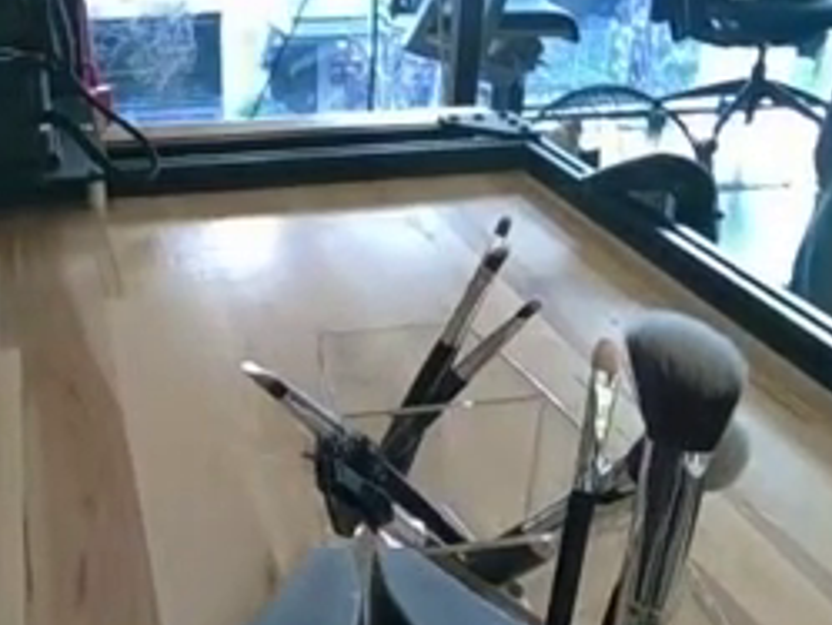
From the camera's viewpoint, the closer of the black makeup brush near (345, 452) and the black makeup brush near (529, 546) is the black makeup brush near (345, 452).
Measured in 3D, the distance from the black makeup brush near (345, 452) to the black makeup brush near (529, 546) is 86 millimeters.
